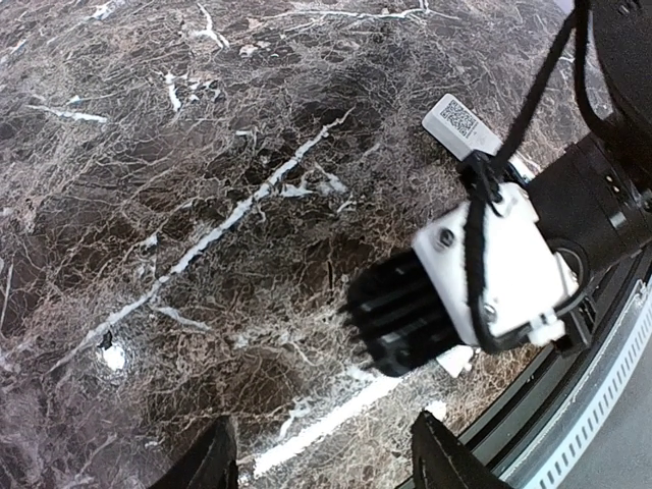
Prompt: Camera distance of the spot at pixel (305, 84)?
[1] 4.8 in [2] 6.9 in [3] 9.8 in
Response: 3

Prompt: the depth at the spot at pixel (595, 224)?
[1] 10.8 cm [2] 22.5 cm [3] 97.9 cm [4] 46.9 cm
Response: 1

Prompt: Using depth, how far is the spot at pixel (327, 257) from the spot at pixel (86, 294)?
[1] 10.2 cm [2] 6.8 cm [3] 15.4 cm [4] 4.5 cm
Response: 3

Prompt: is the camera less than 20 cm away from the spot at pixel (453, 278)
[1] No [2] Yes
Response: 2

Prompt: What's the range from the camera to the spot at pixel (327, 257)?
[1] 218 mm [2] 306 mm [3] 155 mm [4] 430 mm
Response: 1

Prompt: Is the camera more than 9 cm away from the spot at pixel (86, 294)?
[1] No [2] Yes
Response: 2

